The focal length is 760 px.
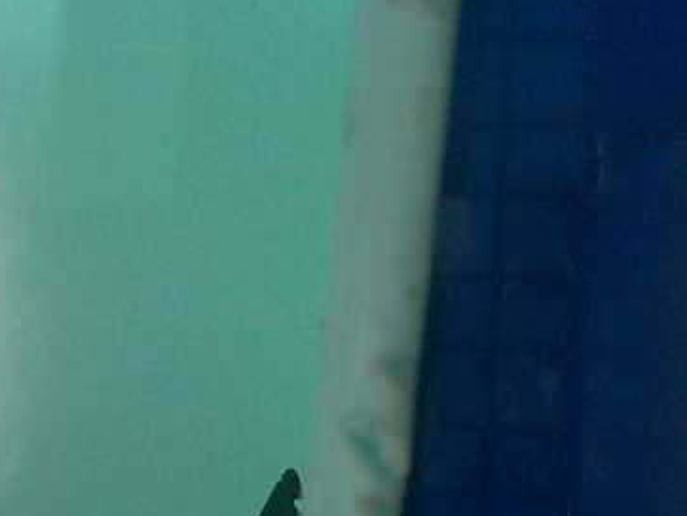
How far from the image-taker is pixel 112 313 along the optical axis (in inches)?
5.79

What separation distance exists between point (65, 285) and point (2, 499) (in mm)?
47

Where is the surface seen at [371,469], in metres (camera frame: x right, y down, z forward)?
(0.002, 0.017, 0.060)

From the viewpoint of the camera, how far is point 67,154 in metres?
0.15

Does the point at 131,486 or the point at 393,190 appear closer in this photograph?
the point at 393,190

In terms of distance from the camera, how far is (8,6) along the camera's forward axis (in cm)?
15.2

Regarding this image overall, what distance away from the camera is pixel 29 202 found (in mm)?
145

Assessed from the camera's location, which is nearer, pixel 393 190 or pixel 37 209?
pixel 393 190

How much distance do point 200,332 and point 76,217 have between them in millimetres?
33

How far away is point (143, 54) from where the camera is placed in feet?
0.49

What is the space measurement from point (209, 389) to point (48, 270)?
40 millimetres

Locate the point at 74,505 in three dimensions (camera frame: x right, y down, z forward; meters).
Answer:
(-0.054, 0.050, 0.146)

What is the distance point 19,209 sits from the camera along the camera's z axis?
0.476 ft

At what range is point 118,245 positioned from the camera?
14.8 centimetres

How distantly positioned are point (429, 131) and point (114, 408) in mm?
109

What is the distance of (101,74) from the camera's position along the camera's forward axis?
150mm

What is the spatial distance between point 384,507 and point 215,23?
11.3 centimetres

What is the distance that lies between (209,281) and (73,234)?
0.093 feet

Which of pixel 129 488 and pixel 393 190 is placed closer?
pixel 393 190

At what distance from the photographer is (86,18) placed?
151mm

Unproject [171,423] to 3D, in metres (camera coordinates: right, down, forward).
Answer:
(-0.034, 0.033, 0.148)
